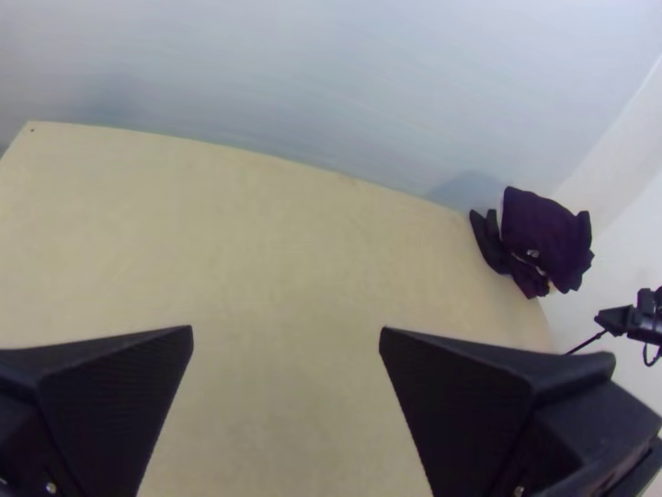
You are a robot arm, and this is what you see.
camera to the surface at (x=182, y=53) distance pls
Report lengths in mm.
It's roughly 440 mm from the lens.
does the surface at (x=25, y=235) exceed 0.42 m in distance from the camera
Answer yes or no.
No.
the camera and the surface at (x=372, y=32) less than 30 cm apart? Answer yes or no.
No.
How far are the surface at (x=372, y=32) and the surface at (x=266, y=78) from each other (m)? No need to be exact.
I get 0.22 m.
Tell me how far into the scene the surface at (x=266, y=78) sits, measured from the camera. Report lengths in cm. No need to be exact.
About 53 cm.
